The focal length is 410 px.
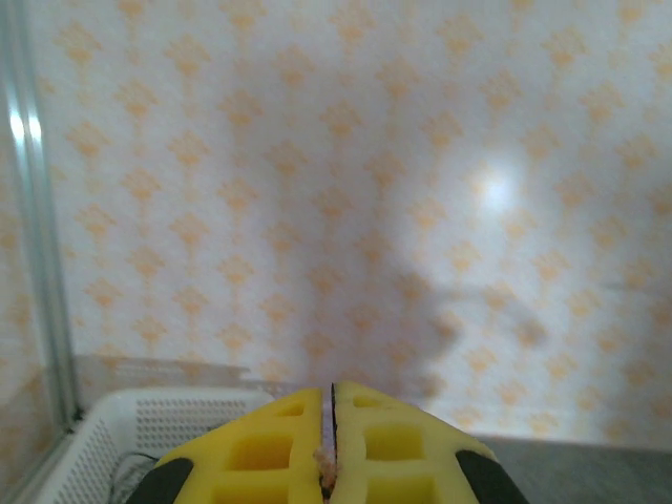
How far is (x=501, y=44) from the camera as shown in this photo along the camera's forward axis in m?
0.540

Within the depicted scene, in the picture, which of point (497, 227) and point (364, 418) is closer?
point (364, 418)

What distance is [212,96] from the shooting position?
1.855 ft

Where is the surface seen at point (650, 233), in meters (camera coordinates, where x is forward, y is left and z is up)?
(0.630, -0.492, 0.030)

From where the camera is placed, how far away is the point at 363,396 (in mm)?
83

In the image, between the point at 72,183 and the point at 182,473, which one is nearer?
the point at 182,473

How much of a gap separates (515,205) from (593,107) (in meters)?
0.165

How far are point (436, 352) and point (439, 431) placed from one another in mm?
674

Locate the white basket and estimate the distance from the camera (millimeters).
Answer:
[137, 420], 631 millimeters

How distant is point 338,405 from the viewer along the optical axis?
8.1 centimetres

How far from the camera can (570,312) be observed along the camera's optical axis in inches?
26.76

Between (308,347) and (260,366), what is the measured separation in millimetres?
93

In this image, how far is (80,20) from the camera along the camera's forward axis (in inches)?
20.96

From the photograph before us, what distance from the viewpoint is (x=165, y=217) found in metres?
0.628

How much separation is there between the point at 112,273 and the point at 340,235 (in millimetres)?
372

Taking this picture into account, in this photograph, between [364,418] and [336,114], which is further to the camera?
[336,114]

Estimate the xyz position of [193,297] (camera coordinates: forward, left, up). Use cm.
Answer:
(67.6, 22.5, -7.3)

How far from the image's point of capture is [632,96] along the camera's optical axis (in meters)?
0.561
